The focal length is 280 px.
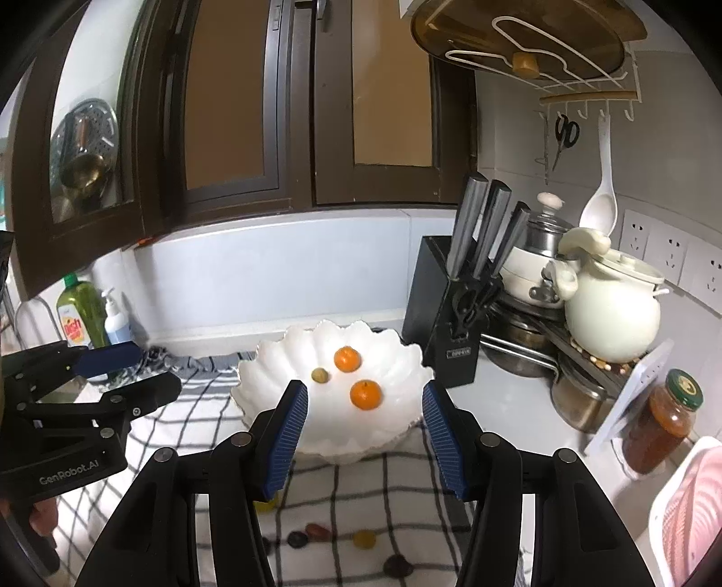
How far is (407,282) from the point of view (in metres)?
0.553

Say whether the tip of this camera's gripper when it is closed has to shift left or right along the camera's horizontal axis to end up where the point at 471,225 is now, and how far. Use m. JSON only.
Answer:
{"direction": "right", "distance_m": 0.117}

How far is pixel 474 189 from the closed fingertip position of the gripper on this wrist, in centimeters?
23.0

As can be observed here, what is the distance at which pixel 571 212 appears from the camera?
36.6 cm

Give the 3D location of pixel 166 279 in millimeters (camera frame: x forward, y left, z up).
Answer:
(445, 392, 62)

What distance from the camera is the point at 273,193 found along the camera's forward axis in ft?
1.819

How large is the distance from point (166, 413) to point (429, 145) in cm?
73.6

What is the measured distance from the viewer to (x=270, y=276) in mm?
493

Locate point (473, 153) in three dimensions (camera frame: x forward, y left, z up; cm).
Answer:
(50.8, -23.8, 34.5)

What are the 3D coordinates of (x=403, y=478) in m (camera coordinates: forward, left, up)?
(0.293, -0.046, -0.204)

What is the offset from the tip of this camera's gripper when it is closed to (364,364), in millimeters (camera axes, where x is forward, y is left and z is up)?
(346, 1, -55)

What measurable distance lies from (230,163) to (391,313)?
493mm

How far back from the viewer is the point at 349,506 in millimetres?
260

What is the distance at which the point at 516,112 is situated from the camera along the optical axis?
40.2cm

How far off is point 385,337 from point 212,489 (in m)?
0.428

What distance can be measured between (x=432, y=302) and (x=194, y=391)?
1.420 feet

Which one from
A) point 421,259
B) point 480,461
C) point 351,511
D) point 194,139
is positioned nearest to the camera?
point 480,461

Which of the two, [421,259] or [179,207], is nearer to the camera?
[421,259]

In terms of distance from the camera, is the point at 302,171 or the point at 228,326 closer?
the point at 302,171

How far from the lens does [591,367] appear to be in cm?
27.0

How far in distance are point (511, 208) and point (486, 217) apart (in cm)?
30.3

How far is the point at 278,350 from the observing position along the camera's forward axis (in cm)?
45.7

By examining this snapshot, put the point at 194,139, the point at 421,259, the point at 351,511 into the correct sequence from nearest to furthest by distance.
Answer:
the point at 351,511 → the point at 421,259 → the point at 194,139

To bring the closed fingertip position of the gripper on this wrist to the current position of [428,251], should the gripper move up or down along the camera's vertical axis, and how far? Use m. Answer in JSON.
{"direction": "up", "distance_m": 0.122}

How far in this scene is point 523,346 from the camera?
1.364 ft

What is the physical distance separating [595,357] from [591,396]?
0.193ft

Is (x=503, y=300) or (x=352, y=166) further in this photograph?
(x=352, y=166)
